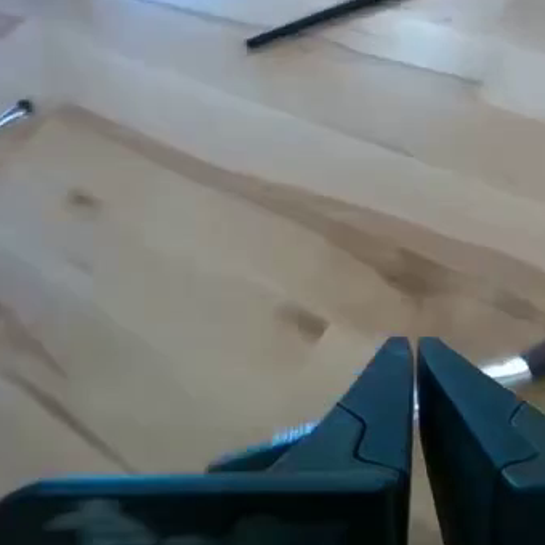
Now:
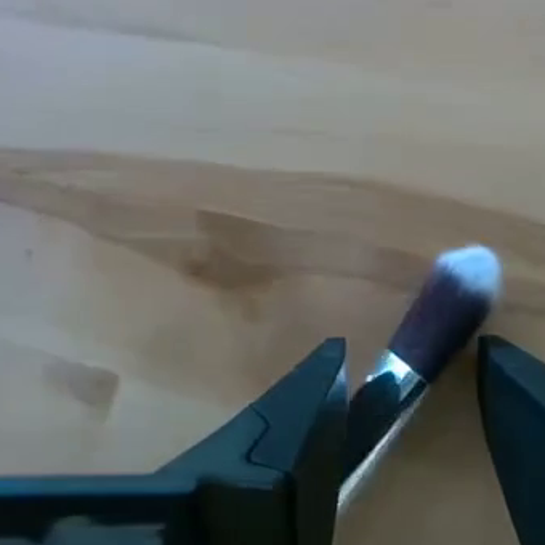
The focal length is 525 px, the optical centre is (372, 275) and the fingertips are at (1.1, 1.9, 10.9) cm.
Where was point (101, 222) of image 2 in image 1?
[339, 237]
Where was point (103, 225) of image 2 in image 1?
[339, 239]
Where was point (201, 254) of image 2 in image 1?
[397, 271]
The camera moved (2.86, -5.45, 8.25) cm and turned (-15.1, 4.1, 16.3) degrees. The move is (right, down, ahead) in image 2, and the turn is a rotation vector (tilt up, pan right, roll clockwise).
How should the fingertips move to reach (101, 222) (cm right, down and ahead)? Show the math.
Match in image 1: (339, 237)
Lens distortion: small
With the camera's turn undone = (339, 237) rotated by (15.1, -4.1, -16.3) degrees = (268, 110)
Disparity in x = 268 - 101 = 167 px
Pixels from centre = 268 - 372 = -104 px
Depth = (focal length * move right - pixels from centre * move ahead) / disparity = (525 * 2.86 - (-104) * 8.25) / 167 = (1501.5 - (-858)) / 167 = 2359.5 / 167 = 14.1 cm
Right of the camera = (x - centre x) * depth / focal length = (101 - 372) * 14.1 / 525 = -7.3 cm
Down from the camera = (y - centre y) * depth / focal length = (222 - 275) * 14.1 / 525 = -1.4 cm
Offset = (right, down, depth) - fingertips = (-7.3, -1.4, 14.1) - (1.1, 1.9, 10.9) = (-8.4, -3.3, 3.2) cm
If I closed now, would that point be between the fingertips? no
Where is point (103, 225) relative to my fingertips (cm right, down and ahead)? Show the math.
Match in image 1: (339, 239)
Lens distortion: small
With the camera's turn undone = (339, 239) rotated by (15.1, -4.1, -16.3) degrees = (269, 112)
Disparity in x = 269 - 103 = 166 px
Pixels from centre = 269 - 372 = -103 px
Depth = (focal length * move right - pixels from centre * move ahead) / disparity = (525 * 2.86 - (-103) * 8.25) / 166 = (1501.5 - (-849.75)) / 166 = 2351.25 / 166 = 14.2 cm
Right of the camera = (x - centre x) * depth / focal length = (103 - 372) * 14.2 / 525 = -7.3 cm
Down from the camera = (y - centre y) * depth / focal length = (225 - 275) * 14.2 / 525 = -1.4 cm
Offset = (right, down, depth) - fingertips = (-7.3, -1.4, 14.2) - (1.1, 1.9, 10.9) = (-8.4, -3.3, 3.3) cm
If I closed now, would that point be between the fingertips? no
